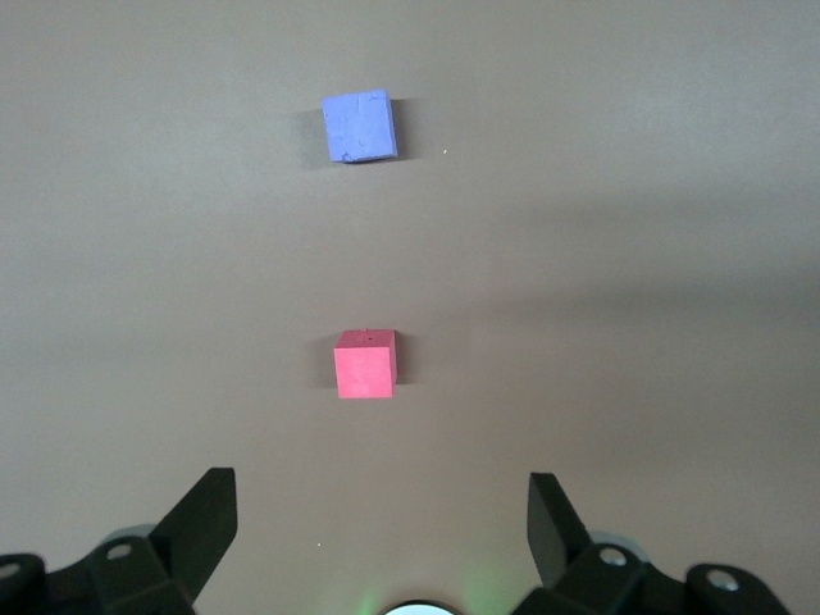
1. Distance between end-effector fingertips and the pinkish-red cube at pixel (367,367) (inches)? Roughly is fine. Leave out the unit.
15
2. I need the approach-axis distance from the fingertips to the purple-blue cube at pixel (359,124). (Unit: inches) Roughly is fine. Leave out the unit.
13
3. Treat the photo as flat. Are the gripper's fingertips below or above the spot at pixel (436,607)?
above
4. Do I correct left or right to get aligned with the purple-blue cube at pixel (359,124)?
left
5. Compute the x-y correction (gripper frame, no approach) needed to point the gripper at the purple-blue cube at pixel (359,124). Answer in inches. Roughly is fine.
2 left, then 8 up
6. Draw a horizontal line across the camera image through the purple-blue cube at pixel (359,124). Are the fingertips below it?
yes
